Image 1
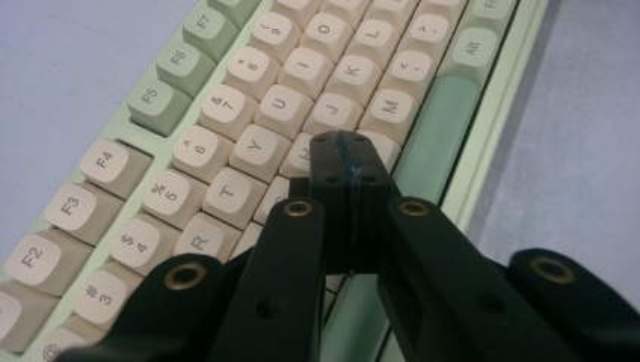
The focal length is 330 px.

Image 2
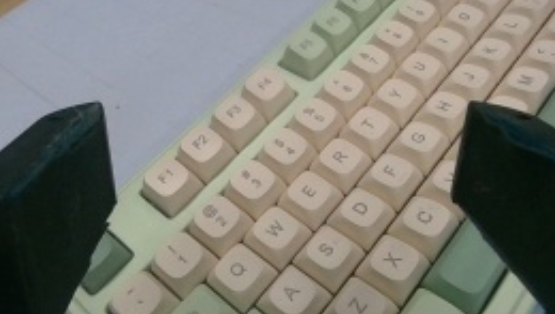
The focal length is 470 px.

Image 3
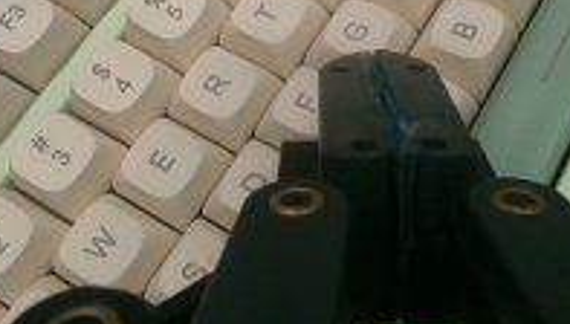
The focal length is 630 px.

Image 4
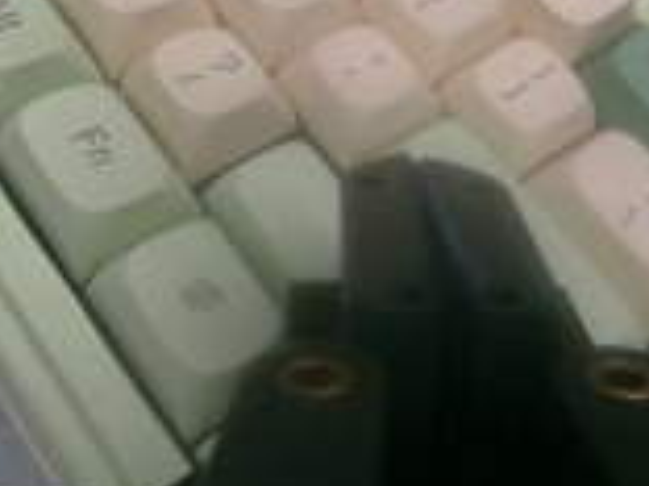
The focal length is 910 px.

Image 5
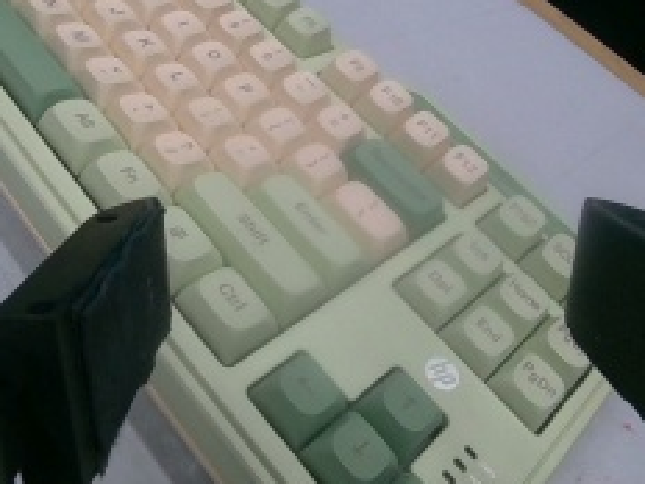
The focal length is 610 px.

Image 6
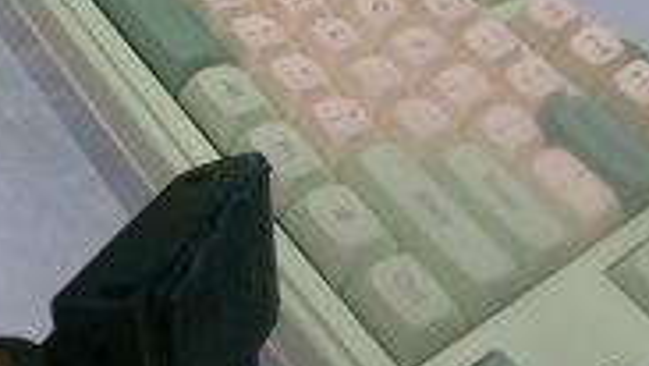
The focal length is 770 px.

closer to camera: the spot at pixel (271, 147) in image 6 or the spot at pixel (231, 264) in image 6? spot at pixel (231, 264) in image 6
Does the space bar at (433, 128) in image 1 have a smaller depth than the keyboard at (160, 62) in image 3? Yes.
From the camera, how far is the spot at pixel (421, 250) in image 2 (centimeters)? 15.2
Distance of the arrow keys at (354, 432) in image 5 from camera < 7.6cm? No.
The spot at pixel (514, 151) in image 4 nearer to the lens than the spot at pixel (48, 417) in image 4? No.
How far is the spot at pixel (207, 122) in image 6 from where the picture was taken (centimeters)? 19.8
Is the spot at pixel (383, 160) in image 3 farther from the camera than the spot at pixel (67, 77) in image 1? No.
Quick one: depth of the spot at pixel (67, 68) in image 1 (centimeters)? 19.0
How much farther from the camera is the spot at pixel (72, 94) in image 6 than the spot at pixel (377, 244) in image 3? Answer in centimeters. 14.6
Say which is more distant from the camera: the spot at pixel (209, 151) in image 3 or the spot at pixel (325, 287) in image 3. spot at pixel (209, 151) in image 3
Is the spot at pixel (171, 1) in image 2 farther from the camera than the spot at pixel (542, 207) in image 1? Yes.
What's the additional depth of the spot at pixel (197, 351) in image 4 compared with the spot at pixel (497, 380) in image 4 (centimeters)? 2.4
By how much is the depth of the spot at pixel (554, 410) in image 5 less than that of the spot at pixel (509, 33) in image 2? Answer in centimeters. 2.7
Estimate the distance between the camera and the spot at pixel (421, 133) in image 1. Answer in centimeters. 11.3
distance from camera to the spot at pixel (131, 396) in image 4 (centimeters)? 10.3
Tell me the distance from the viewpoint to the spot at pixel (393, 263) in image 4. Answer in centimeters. 8.3
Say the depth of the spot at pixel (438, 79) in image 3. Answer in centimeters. 9.9
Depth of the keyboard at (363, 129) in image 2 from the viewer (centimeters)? 18.0
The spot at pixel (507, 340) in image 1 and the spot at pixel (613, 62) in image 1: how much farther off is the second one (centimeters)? 9.6
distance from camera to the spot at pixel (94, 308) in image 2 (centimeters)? 15.5
